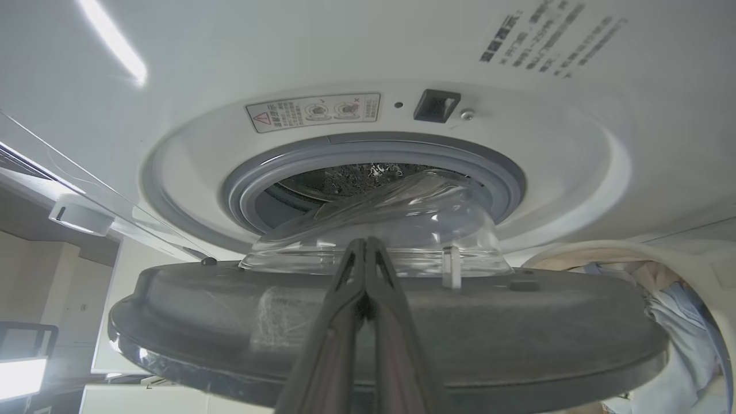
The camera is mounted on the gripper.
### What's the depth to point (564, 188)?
23.3 cm

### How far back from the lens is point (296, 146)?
20.5 cm

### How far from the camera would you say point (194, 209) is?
32.9 cm

